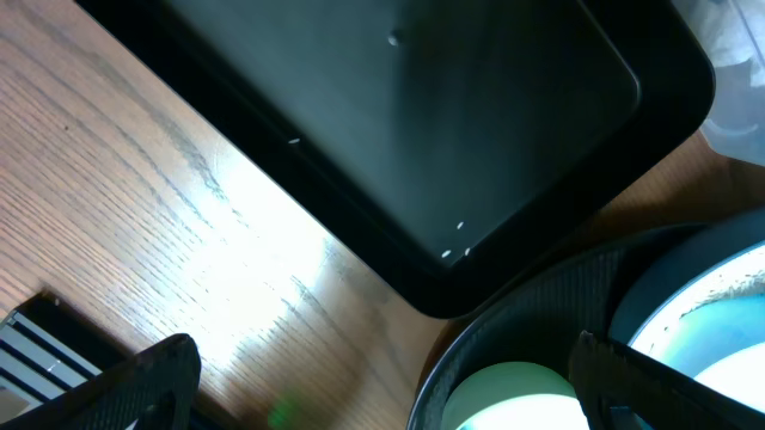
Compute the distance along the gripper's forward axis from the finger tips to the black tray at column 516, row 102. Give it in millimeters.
161 millimeters ahead.
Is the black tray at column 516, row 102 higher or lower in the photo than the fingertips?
The black tray at column 516, row 102 is higher in the photo.
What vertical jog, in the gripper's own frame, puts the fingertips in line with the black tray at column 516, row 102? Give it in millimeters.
You'd move 33 millimeters up.
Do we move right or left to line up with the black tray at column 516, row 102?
I'm going with right.
